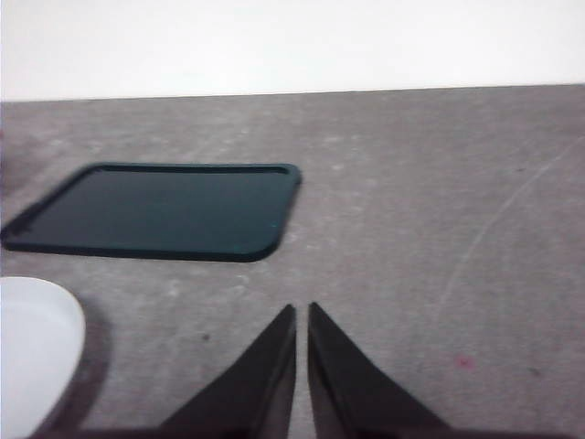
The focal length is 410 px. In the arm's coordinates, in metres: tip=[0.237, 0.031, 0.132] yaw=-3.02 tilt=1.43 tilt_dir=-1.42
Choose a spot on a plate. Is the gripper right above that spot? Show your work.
Plate: pixel (43, 322)
Going straight down, the gripper lands: below the image
Gap right in the image ≈ -0.194 m
Gap up in the image ≈ 0.121 m
Image right, in the arm's axes = (cos(yaw), sin(yaw)) = (cos(-3.02), sin(-3.02)) = (-0.993, -0.121)
Image up, in the arm's axes = (-sin(yaw), cos(yaw)) = (0.121, -0.993)
Move = gap right · image right + gap up · image up = -0.194 · (-0.993, -0.121) + 0.121 · (0.121, -0.993) = (0.207, -0.097) m
Target = tip + move = (0.237, 0.031) + (0.207, -0.097) = (0.444, -0.066) m
Distance to move = √(0.207² + (-0.097)²) = 0.229 m
Lined up (within 0.02 m)? 0.229 ≥ 0.02, so no
